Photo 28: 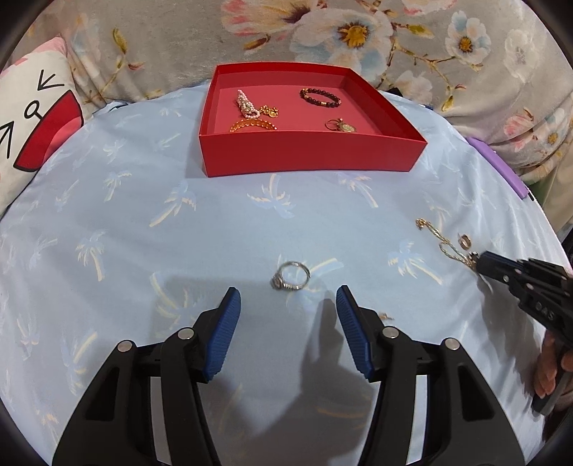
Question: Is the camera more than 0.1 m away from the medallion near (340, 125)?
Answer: Yes.

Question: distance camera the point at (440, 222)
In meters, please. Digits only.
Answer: 0.192

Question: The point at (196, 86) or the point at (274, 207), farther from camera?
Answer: point at (196, 86)

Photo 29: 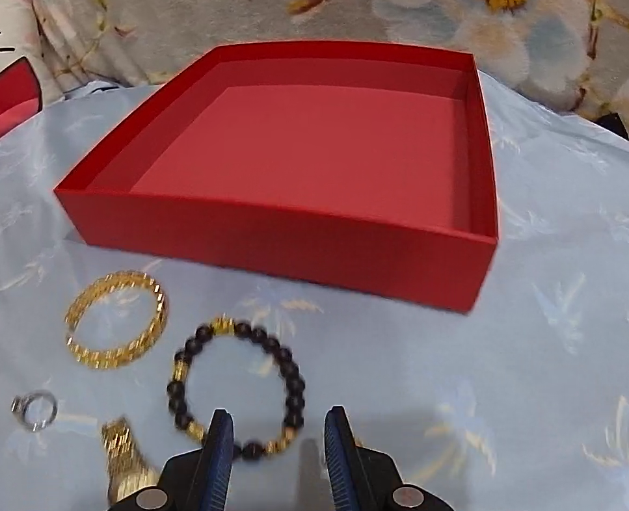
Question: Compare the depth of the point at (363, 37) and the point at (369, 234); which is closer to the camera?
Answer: point at (369, 234)

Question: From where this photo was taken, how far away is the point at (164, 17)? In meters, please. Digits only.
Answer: 0.424

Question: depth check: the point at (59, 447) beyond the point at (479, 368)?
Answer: No.

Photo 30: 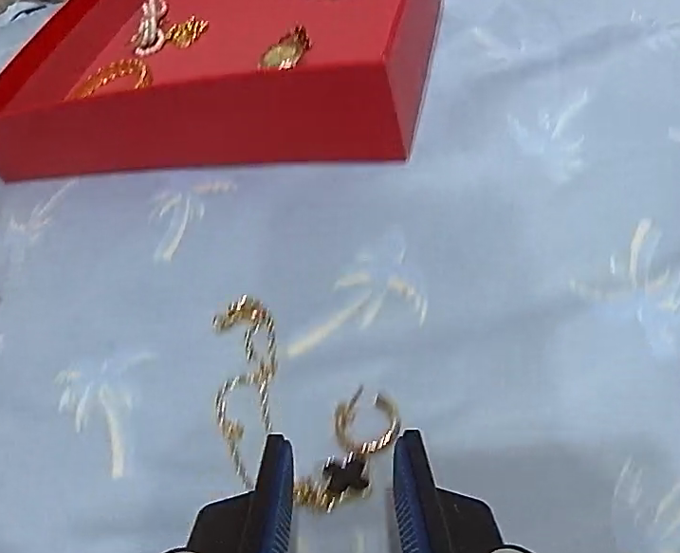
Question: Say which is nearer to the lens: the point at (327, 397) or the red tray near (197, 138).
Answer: point at (327, 397)

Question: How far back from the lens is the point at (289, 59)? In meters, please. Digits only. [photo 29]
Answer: 0.354

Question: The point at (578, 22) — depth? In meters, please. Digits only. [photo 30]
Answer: 0.272

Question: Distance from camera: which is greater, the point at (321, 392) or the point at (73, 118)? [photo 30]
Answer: point at (73, 118)

